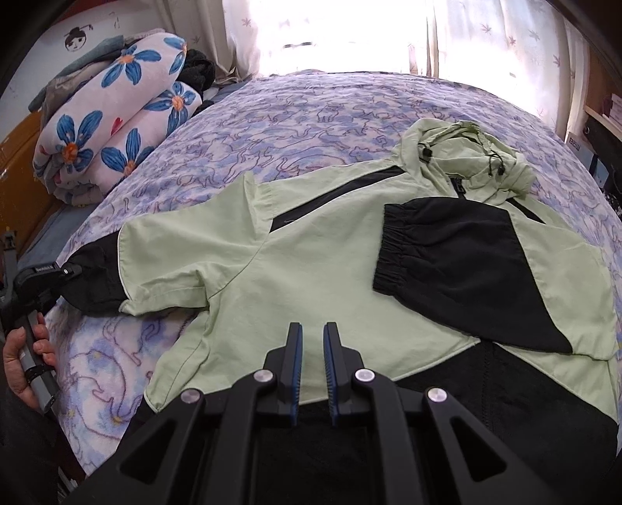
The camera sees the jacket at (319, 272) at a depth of 227 mm.
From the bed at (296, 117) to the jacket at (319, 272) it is 479 mm.
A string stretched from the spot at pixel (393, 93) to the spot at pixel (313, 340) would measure 728 mm.
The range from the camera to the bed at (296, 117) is 511 mm.
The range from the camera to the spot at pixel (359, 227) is 258 mm.
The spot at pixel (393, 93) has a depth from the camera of 546 mm.
